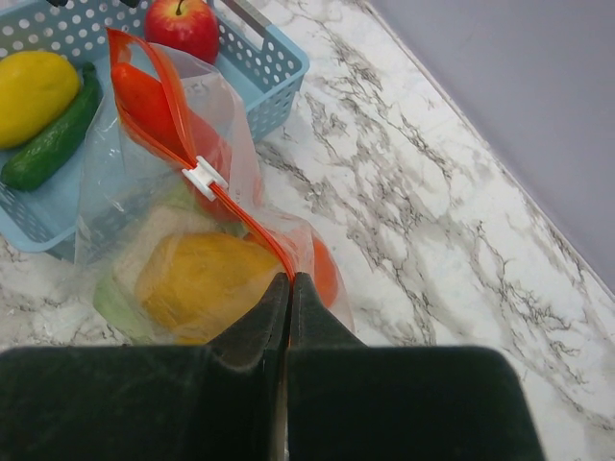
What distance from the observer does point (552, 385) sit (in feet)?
1.262

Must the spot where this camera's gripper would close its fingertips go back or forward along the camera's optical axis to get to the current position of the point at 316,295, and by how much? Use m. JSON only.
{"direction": "back", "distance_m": 0.030}

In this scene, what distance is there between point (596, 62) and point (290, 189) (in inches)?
12.62

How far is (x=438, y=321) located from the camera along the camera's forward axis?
0.388 m

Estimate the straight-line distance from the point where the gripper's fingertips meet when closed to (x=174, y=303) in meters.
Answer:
0.089

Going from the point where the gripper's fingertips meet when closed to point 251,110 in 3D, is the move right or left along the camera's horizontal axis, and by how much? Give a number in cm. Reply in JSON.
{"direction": "left", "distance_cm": 4.8}

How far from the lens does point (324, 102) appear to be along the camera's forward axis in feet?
1.517

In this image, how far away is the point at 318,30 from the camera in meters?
0.504

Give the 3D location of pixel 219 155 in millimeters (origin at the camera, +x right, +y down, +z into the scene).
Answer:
(-41, -35, 171)

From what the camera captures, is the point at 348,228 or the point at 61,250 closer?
the point at 61,250

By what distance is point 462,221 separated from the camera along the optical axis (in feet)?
1.432

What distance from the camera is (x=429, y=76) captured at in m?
0.515

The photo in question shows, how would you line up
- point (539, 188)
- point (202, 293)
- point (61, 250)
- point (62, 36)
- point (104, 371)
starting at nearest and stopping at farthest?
point (104, 371), point (202, 293), point (61, 250), point (62, 36), point (539, 188)

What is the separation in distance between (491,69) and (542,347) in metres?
0.322

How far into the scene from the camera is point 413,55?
522mm

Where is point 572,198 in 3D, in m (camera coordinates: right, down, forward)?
(0.307, -0.040, 0.436)

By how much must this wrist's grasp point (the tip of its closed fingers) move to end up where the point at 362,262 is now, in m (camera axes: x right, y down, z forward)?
(0.061, 0.012, 0.247)

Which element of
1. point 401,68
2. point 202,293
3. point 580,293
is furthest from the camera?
point 401,68

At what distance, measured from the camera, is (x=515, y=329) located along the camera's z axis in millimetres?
400

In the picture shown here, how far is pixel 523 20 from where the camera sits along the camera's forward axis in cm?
39.1

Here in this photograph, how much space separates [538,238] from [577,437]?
0.211 m

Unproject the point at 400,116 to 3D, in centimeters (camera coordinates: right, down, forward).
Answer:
(11.4, -14.6, 47.6)

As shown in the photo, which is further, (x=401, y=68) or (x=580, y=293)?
(x=401, y=68)

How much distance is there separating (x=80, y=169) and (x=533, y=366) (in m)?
0.505

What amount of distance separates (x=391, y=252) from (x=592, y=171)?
0.771 ft

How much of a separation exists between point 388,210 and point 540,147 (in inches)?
7.84

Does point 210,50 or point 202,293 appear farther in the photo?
point 210,50
